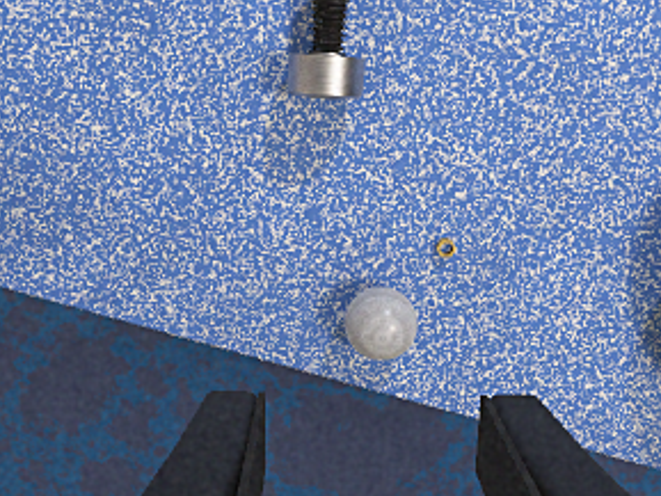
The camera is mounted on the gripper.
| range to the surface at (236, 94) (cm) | 34.0 |
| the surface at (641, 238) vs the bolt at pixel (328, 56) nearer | bolt at pixel (328, 56) |
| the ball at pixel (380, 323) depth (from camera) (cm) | 33.5 |
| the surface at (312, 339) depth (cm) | 38.0 |
